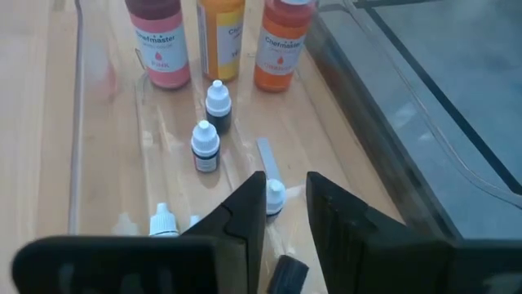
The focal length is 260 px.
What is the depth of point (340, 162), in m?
0.203
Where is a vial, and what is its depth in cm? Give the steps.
Location: (205, 138)
Edge pixels: (192, 146), (218, 146)
Size in the image = 218 - 192 = 26 px
Real size ≈ 1.6 cm
Distance = focal length · real size / size in the image = 260 · 1.6 / 26 = 16.0 cm
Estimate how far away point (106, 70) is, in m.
0.219
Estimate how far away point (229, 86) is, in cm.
22.6
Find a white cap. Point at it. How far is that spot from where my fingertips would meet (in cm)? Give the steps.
Where the fingertips would meet: pixel (285, 191), depth ≈ 10.9 cm
White cap: pixel (218, 102), depth ≈ 16.5 cm
Ahead = object depth - fingertip depth = 16.5 - 10.9 = 5.6 cm
Right of the fingertips ≈ -3.6 cm
Down from the fingertips ≈ -4.6 cm
Total distance = √(ahead² + right² + down²) = √(5.6² + (-3.6)² + (-4.6)²) = 8.1 cm
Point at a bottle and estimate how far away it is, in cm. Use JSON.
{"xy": [287, 13], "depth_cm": 16.9}
